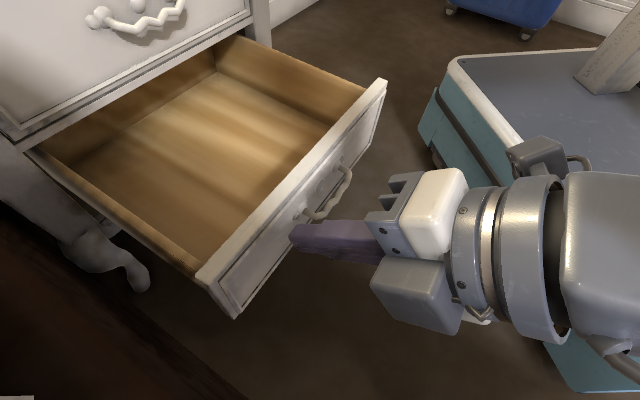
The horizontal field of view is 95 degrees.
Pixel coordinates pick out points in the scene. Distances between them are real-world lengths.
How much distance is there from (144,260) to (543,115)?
2.335 feet

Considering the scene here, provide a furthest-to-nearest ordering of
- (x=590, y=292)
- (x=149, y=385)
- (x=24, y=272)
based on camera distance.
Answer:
(x=24, y=272) → (x=149, y=385) → (x=590, y=292)

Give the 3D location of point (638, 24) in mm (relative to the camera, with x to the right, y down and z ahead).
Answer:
(480, -265, 440)

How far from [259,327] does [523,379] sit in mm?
418

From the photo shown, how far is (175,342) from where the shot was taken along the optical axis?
349 millimetres

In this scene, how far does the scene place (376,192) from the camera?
635mm

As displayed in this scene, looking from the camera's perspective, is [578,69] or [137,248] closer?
[137,248]

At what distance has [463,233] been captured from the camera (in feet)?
0.406

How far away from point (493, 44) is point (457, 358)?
1.084 m

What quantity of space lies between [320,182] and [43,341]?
0.767 ft

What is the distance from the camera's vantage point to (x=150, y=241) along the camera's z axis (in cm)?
26.0

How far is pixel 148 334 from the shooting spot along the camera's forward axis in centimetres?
25.5

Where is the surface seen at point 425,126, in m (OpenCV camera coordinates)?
(0.239, -0.167, 0.661)

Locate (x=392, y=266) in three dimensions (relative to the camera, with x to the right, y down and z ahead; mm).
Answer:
(37, 34, 149)

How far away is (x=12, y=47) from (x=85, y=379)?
0.244m

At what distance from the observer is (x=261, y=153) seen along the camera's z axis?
1.323 feet

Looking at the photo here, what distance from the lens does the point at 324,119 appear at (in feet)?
1.449

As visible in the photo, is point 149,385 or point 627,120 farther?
point 627,120

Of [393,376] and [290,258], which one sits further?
[290,258]

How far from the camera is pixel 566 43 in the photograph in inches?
43.25

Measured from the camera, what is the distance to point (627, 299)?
0.087m

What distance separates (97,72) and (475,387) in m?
0.620

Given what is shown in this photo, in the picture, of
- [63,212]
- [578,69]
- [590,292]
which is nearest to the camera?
[590,292]
